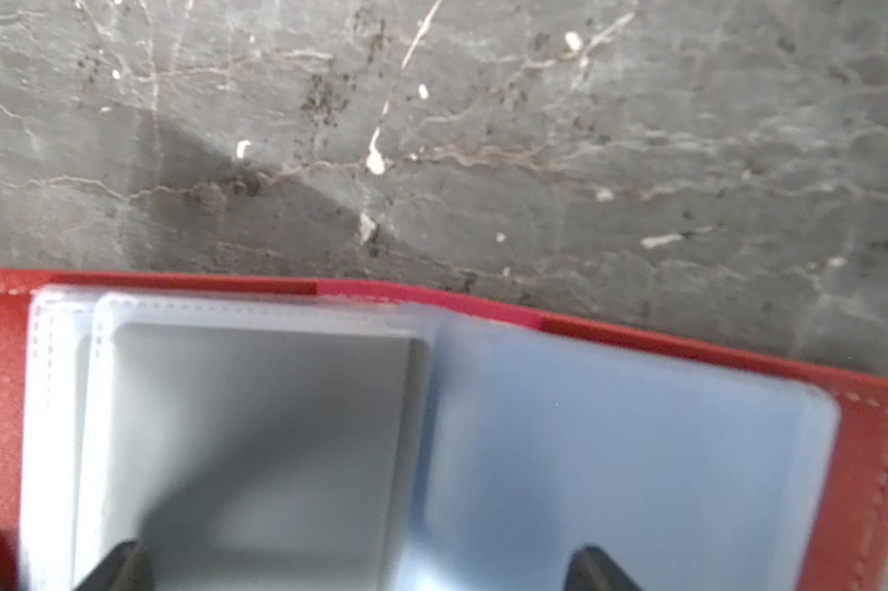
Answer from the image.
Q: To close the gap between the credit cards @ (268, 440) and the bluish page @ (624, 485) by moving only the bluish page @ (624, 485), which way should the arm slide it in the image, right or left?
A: left
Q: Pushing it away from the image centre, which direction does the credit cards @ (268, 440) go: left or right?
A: left
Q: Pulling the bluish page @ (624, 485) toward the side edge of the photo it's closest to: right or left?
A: right
